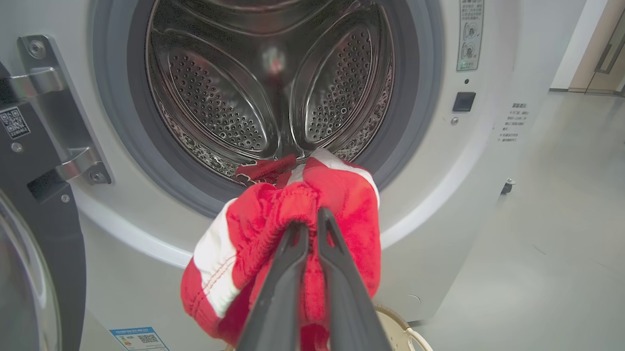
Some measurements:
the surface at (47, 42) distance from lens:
6 inches
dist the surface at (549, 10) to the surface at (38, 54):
16 inches
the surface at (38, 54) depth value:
6 inches
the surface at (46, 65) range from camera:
7 inches
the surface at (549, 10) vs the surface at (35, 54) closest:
The surface at (35, 54)
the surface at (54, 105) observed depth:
7 inches
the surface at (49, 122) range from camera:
7 inches
